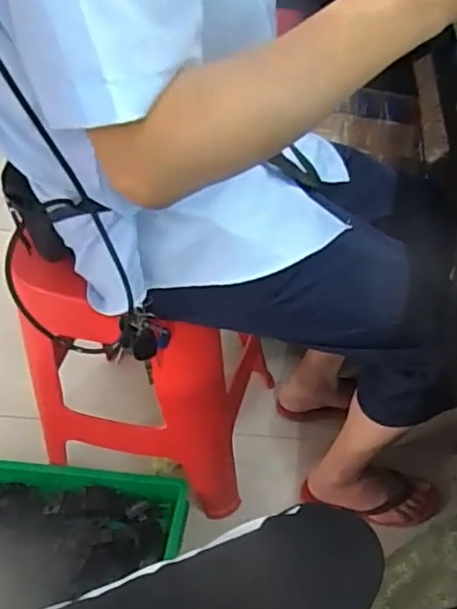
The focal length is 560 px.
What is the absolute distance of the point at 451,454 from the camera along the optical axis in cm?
109.0

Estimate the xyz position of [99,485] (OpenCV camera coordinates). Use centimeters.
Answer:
(-22.9, 33.4, 102.3)

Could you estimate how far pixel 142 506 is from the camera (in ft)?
3.307

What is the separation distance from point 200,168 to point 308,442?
80.1cm

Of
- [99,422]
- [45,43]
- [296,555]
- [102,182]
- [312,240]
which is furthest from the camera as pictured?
[99,422]

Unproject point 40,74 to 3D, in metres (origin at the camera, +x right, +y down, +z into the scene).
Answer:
(-0.121, -0.147, 0.440)

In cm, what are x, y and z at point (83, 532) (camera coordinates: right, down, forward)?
(-25.5, 41.1, 99.6)

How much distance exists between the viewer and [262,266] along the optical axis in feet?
2.085

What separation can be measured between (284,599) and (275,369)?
0.596 meters

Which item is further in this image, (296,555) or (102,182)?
(296,555)

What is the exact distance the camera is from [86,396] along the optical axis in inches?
49.04

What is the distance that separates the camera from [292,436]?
3.775 ft

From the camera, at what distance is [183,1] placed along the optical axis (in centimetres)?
44.1

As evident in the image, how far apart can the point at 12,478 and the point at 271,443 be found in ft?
1.582

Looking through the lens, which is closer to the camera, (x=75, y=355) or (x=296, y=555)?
(x=296, y=555)

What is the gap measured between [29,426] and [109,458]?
250 millimetres

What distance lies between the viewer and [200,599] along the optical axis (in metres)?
0.847

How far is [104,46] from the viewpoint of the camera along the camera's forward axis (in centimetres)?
41.5

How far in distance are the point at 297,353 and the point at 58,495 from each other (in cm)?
59.1

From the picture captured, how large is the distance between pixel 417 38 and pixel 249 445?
85.3cm

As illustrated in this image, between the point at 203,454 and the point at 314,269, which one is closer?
the point at 314,269

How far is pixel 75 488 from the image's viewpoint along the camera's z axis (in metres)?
1.034

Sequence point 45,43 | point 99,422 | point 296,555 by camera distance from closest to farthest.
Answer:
1. point 45,43
2. point 296,555
3. point 99,422
